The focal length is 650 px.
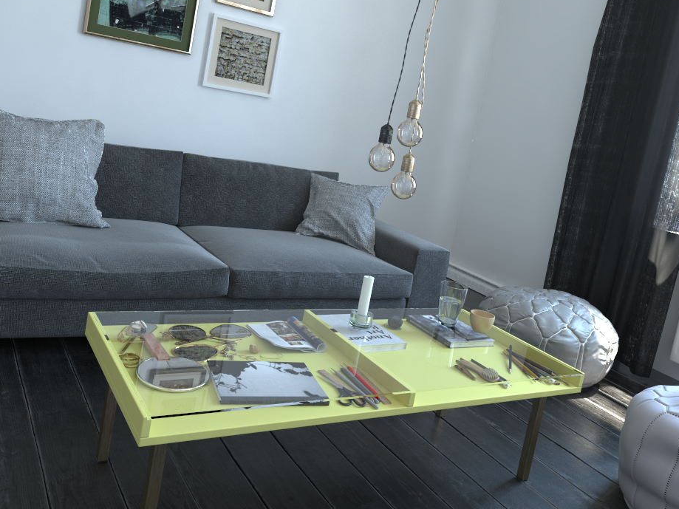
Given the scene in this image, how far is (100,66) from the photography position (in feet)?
10.8

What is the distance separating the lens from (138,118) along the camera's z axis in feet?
11.4

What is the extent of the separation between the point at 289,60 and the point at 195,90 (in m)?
0.60

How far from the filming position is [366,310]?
7.02 ft

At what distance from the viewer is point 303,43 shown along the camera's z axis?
12.5 feet

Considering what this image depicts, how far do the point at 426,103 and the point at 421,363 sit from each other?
23.4 ft

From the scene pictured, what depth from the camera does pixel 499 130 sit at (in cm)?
449

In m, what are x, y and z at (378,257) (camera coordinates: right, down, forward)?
(0.21, 0.01, 3.48)

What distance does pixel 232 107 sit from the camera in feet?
12.2

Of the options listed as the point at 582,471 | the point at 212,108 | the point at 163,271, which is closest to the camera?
the point at 582,471

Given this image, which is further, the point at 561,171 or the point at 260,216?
the point at 561,171

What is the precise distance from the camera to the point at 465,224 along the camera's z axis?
4.76m

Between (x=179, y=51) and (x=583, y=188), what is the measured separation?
239 centimetres

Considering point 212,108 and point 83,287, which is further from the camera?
point 212,108

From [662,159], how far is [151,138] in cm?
273

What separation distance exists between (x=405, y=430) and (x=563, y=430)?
0.70 m

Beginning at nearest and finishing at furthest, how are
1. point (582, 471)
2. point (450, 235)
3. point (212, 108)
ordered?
point (582, 471) < point (212, 108) < point (450, 235)

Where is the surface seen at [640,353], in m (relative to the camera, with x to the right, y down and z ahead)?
(1.55, 0.51, 3.40)

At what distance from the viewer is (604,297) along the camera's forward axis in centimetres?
364

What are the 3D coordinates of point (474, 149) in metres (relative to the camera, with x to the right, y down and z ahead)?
(0.99, -0.77, 4.69)

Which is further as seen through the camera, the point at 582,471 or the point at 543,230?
the point at 543,230

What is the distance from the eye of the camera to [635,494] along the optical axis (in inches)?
82.9

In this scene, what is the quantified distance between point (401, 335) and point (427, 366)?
725 millimetres
